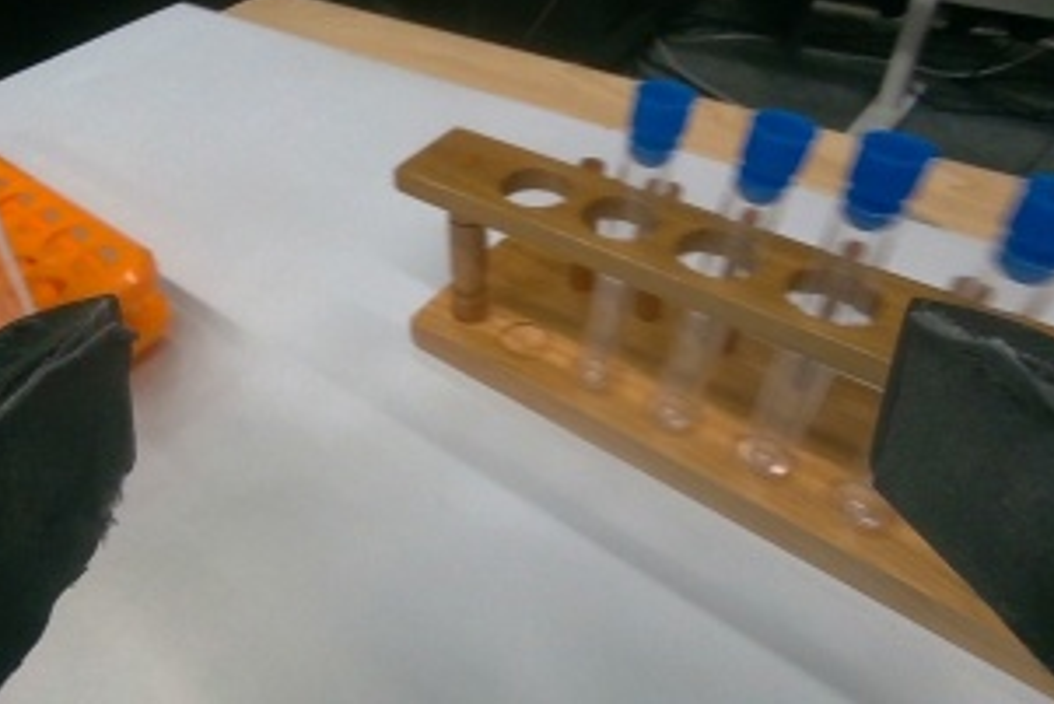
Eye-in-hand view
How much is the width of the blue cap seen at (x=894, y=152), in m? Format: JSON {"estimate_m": 0.013}
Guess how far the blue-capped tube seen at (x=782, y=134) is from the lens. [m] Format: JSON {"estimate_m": 0.180}
